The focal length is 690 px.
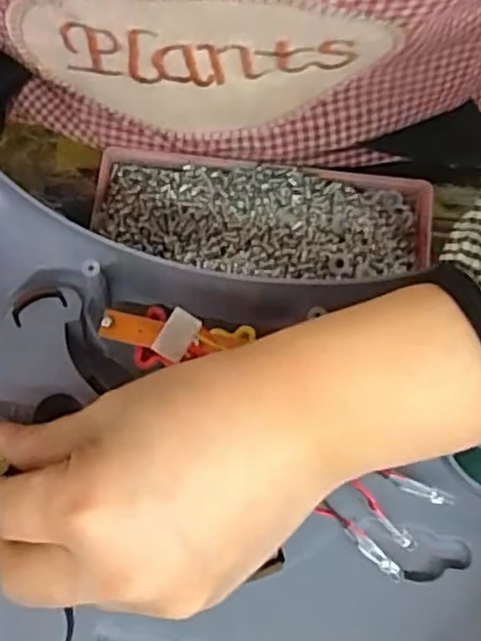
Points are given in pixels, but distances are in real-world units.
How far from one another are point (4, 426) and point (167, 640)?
99 millimetres

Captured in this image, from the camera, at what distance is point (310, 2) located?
0.640 feet

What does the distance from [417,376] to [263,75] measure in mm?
122

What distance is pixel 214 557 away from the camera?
19.6 centimetres

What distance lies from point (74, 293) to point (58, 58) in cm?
9.2

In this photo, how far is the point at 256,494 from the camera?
20.5cm

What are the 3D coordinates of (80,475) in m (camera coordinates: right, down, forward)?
(-0.045, 0.042, 0.186)

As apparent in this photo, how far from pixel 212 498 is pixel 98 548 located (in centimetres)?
3.5

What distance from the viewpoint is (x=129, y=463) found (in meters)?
0.19

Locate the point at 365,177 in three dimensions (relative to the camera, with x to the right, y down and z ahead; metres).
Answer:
(0.059, -0.071, 0.350)

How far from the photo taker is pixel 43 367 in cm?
27.5

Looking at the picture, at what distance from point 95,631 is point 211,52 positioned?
20.9 cm

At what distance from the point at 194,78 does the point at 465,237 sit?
0.11 metres

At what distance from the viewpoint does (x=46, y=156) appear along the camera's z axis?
354 millimetres

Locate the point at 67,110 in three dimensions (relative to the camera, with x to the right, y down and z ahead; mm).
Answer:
(-89, -106, 341)

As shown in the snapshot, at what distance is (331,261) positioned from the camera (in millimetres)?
322

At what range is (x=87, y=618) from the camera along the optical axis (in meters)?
0.25

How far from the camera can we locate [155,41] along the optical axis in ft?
0.73
